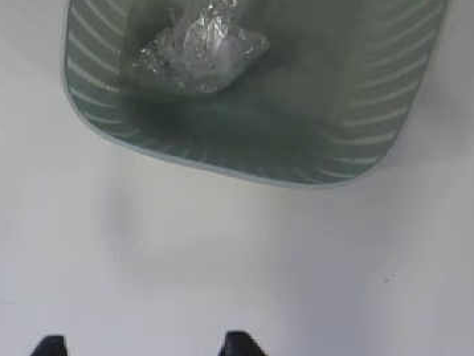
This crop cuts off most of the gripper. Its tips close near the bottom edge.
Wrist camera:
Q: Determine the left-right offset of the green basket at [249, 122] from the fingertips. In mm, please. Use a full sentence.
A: To be in line with the green basket at [249, 122], the fingertips should slide 66mm right.
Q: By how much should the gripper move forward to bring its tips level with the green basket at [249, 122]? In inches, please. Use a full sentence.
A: Projected onto the approach axis, the distance from the fingertips to the green basket at [249, 122] comes to 10in.
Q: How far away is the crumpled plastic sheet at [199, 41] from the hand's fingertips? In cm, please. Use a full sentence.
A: Measured at the fingertips, my distance to the crumpled plastic sheet at [199, 41] is 24cm.
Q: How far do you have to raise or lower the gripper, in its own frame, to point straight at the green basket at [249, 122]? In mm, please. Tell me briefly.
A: The gripper should go 29mm down.
